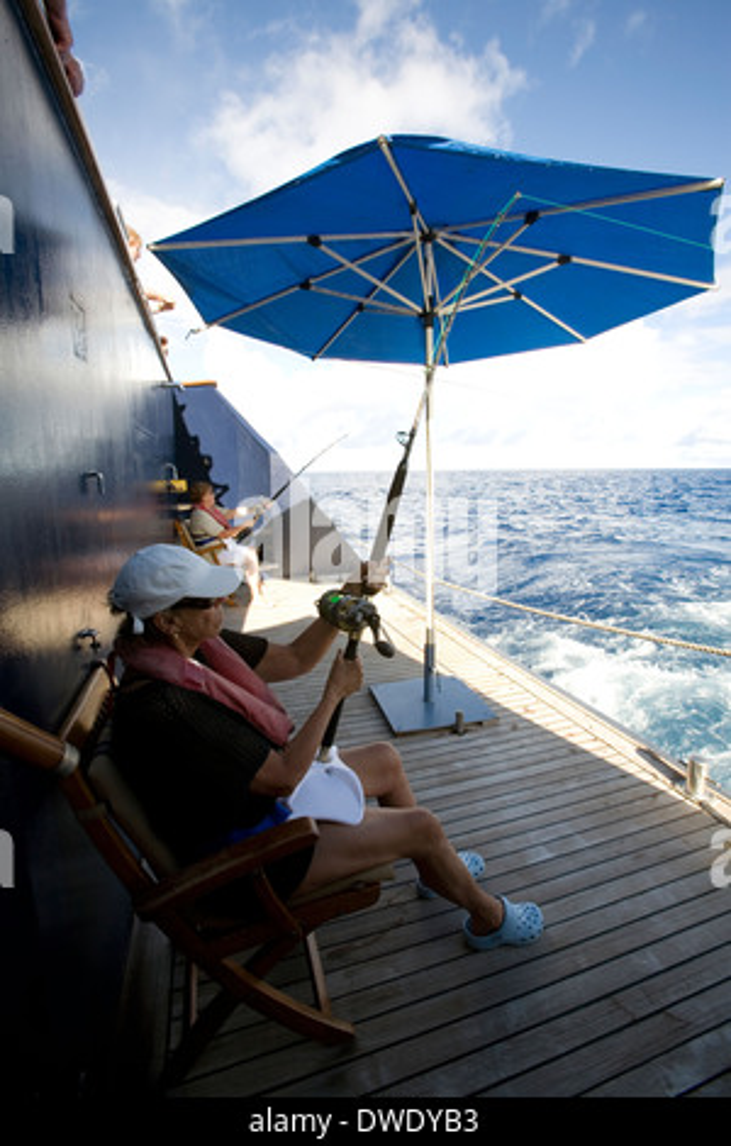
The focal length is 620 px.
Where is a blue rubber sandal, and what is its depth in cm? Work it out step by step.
Pixel: (510, 927)
Opposite edges: (469, 942), (542, 915)
Size in the image = √((542 - 469)² + (942 - 915)²) = 78 px
Real size ≈ 18.4 cm
Distance = focal length × real size / size in the image = 620 × 18.4 / 78 = 146.3 cm
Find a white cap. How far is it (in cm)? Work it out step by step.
Pixel: (169, 581)
Opposite edges: (113, 588), (237, 571)
Size in the image = √((237 - 113)² + (588 - 571)²) = 125 px
Real size ≈ 23.2 cm
Distance = focal length × real size / size in the image = 620 × 23.2 / 125 = 115.1 cm
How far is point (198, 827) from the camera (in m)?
1.075
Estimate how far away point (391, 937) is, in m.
1.488
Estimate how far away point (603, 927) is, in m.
1.494
